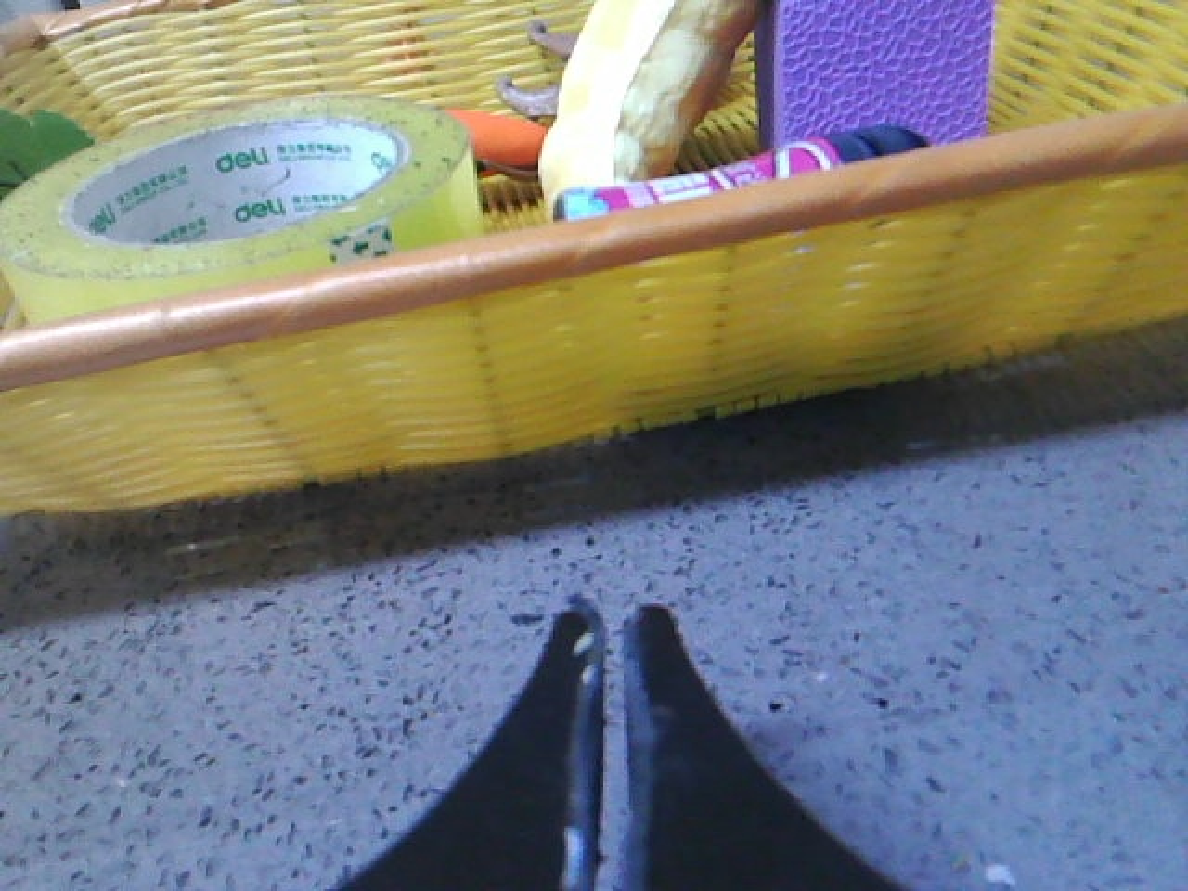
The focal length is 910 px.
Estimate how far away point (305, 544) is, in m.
0.197
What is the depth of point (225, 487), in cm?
19.3
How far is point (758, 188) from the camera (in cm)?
14.7
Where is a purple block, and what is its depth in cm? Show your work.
Pixel: (873, 64)
Opposite edges: (773, 73), (990, 73)
Size in pixels = 990 - 773 = 217 px
Real size ≈ 6.4 cm
Depth = focal length * real size / size in pixels = 910 * 6.4 / 217 = 26.8 cm
